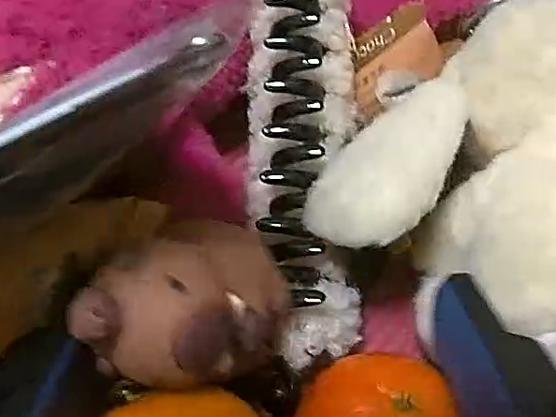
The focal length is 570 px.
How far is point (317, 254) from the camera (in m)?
0.128
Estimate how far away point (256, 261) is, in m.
0.111
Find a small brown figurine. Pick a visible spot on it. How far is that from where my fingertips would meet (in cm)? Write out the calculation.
Where the fingertips would meet: pixel (273, 278), depth: about 13.1 cm
Small brown figurine: pixel (191, 307), depth: about 9.7 cm
Forward = object depth - fingertip depth = 9.7 - 13.1 = -3.4 cm
Right of the fingertips: about -1.4 cm
Down from the fingertips: about -0.3 cm
Distance = sqrt(forward^2 + right^2 + down^2) = sqrt((-3.4)^2 + (-1.4)^2 + (-0.3)^2) = 3.7 cm
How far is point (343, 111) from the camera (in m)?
0.149
